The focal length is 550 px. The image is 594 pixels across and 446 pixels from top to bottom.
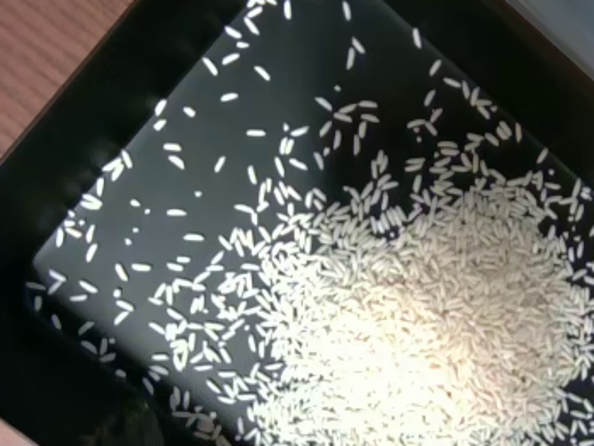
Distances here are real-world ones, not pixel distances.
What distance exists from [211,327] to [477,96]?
12.7cm

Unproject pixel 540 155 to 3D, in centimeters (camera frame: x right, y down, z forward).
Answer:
(8.9, -2.5, 19.1)

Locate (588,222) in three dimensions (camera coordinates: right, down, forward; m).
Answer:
(0.108, 0.000, 0.191)

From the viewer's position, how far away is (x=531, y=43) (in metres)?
0.177

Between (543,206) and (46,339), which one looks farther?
(46,339)

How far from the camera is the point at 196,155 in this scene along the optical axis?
204mm

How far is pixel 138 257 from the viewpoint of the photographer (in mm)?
209

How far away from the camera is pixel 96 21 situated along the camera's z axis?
0.207m

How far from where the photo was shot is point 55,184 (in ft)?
0.671

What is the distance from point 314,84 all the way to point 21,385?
0.142 metres

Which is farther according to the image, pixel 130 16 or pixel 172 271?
pixel 172 271

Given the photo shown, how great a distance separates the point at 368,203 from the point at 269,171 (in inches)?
1.45

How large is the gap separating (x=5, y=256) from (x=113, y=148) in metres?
0.052

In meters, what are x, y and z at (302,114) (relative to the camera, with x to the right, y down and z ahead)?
(0.003, -0.038, 0.199)

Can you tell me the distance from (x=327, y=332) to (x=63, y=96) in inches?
4.55

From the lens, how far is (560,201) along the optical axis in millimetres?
191

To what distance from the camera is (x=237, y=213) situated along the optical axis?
0.204 meters

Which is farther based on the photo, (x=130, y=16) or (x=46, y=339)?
(x=46, y=339)

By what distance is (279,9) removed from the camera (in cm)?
19.8

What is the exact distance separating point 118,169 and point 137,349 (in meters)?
0.065

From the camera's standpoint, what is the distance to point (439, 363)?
0.653 feet
